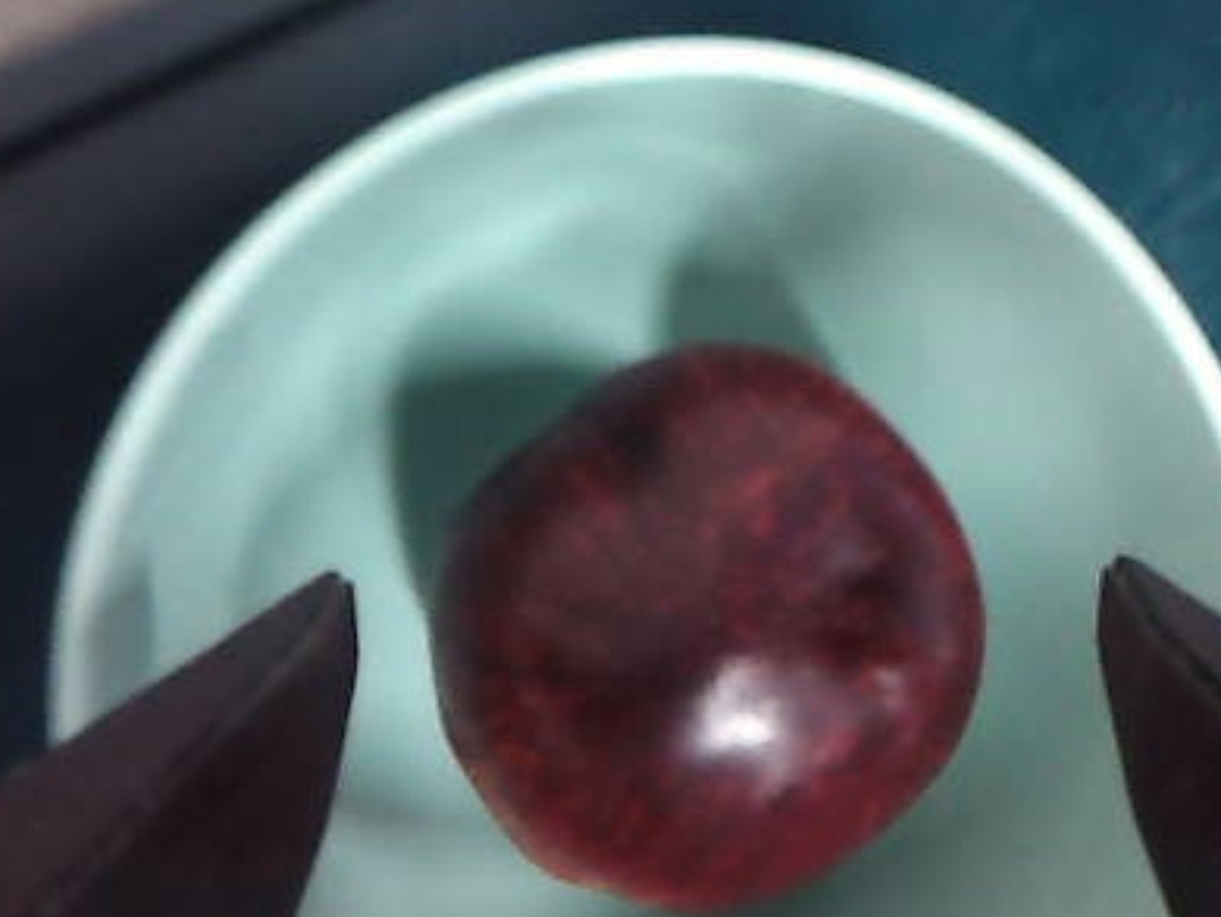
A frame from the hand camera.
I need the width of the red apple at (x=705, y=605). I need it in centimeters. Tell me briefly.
Around 5.8 cm across.

